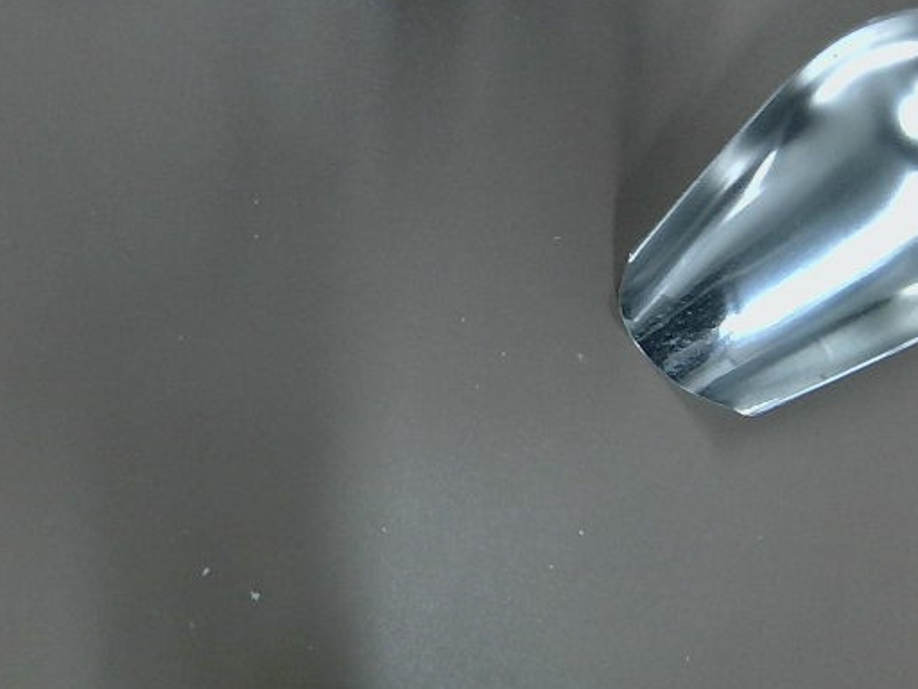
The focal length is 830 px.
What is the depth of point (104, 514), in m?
0.290
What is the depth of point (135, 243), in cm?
28.4
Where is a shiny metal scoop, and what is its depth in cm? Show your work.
Location: (850, 228)
Endpoints: (780, 90), (907, 345)
Size in pixels = sqrt((907 - 780)^2 + (345 - 90)^2) = 285 px
True size ≈ 9.5 cm
Distance from the camera = focal length * true size / size in pixels = 830 * 9.5 / 285 = 27.7 cm
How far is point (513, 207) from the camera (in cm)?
28.6
